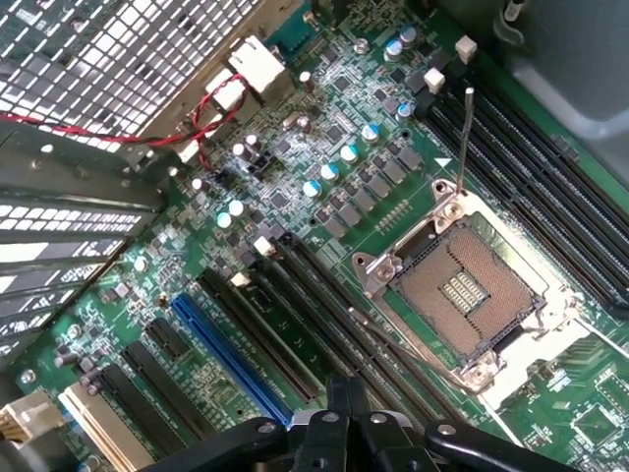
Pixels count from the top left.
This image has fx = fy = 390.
How much distance separates the camera from point [552, 324] (meters)? approximately 0.188 m
0.1 m — is the open CPU socket located at [462, 294] closer than that to the camera? nope
Estimate depth: point [153, 444]. Report lengths in meters. approximately 0.211 m
Distance of point [472, 333] from camera < 0.1 m? nope
What is the direct line distance between point [552, 324] and the open CPU socket located at [462, 294] (meters)? approximately 0.044 m
Point [132, 199] nearer to the lens than point [126, 103]? nope
